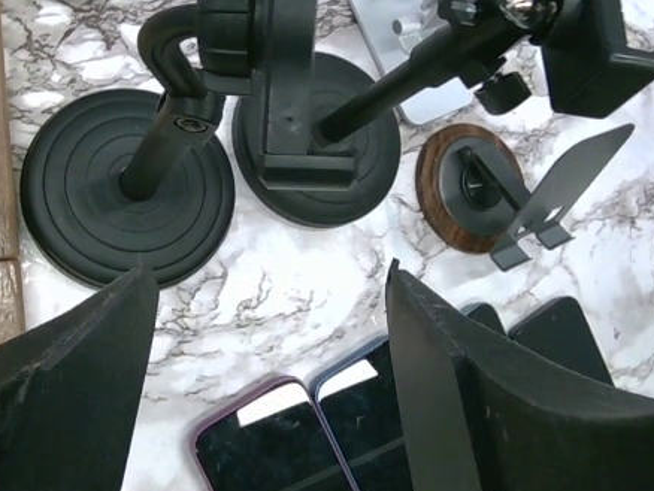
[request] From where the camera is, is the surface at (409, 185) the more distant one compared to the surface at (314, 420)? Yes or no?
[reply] Yes.
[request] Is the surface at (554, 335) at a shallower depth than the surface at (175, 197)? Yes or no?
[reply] No.
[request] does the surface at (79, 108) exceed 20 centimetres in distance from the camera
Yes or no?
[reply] Yes.
